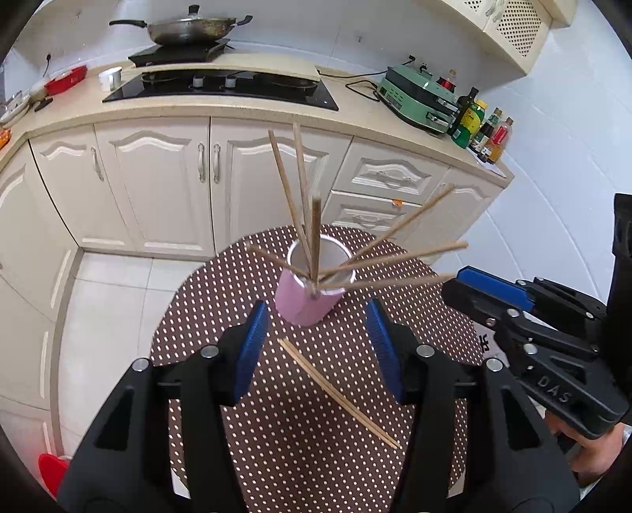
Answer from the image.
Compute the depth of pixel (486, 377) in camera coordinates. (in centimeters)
Close to 5.5 centimeters.

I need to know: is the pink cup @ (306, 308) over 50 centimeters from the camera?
nope

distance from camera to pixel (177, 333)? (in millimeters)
About 264 millimeters.

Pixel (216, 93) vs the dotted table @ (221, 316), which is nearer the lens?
Looks like the dotted table @ (221, 316).

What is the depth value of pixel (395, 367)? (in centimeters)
That's 7.5 centimeters.

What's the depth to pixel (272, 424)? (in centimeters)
About 23.0 centimeters from the camera.

